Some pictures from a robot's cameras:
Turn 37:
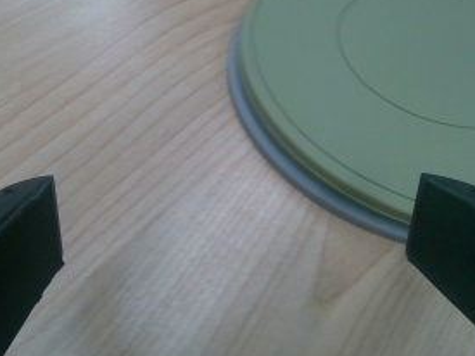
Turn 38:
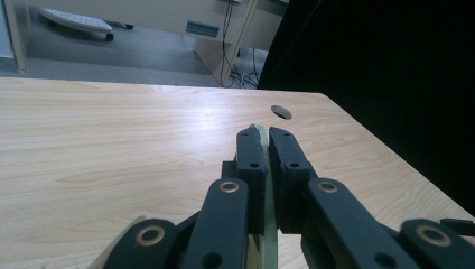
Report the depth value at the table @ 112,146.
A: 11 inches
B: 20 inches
A

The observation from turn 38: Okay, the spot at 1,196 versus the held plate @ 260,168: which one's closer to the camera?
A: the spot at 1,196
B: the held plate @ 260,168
B

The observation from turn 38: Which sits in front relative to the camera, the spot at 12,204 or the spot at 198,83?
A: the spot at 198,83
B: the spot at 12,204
B

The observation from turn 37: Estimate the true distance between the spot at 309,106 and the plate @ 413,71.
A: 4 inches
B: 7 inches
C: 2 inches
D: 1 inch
C

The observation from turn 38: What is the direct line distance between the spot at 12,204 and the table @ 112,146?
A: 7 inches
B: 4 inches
B

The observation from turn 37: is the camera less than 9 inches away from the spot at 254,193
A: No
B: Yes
B

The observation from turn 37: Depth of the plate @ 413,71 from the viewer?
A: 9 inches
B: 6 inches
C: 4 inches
B

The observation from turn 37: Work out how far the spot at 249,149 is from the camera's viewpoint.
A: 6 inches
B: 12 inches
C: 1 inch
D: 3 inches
A

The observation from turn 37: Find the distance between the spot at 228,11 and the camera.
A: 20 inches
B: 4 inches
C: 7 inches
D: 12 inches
C

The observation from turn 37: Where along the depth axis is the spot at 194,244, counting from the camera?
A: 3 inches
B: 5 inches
B

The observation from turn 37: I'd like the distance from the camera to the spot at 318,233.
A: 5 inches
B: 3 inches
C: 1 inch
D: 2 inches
A

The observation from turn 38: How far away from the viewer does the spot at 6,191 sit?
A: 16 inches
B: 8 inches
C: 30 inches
B

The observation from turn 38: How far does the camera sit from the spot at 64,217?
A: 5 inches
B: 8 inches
B

